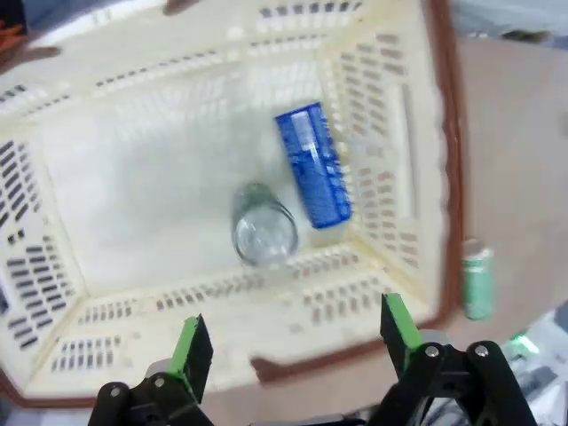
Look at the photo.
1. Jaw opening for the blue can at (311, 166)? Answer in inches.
1.9
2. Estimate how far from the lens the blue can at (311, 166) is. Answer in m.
0.315
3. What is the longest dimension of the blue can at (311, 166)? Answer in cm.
12.8
